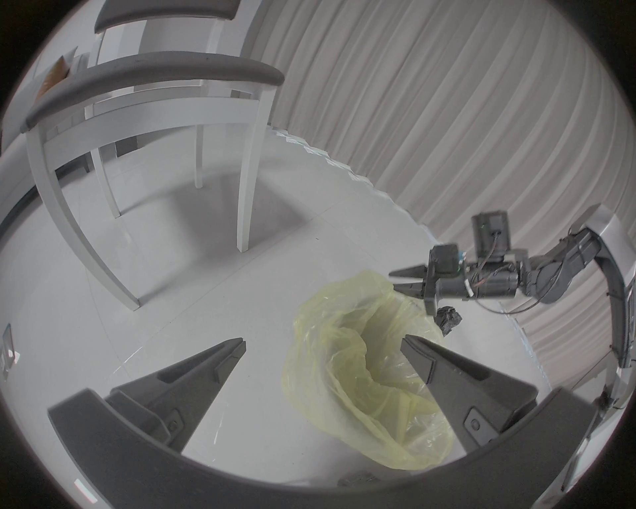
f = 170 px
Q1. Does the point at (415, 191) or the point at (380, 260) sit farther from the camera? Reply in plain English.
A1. Seen from the camera, of the point at (415, 191) and the point at (380, 260) the further one is the point at (415, 191).

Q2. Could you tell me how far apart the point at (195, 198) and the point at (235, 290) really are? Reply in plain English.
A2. A straight line from the point at (195, 198) to the point at (235, 290) would be 41.3 cm long.

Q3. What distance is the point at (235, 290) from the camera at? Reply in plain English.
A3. The distance between the camera and the point at (235, 290) comes out to 41.2 cm.

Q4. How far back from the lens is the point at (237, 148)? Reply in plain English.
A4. Looking through the camera, the point at (237, 148) is about 88.6 cm away.

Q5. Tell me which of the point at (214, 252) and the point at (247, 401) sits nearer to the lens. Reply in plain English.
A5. Of the two, the point at (214, 252) and the point at (247, 401), the one nearest the camera is the point at (247, 401).

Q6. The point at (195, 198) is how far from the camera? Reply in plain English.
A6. Looking through the camera, the point at (195, 198) is about 54.2 cm away.

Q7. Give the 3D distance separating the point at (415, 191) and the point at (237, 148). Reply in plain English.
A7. Going straight from the point at (415, 191) to the point at (237, 148) covers 120.2 cm.

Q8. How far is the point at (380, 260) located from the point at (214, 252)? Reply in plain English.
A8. Measured in 3D, the distance from the point at (380, 260) to the point at (214, 252) is 62.2 cm.

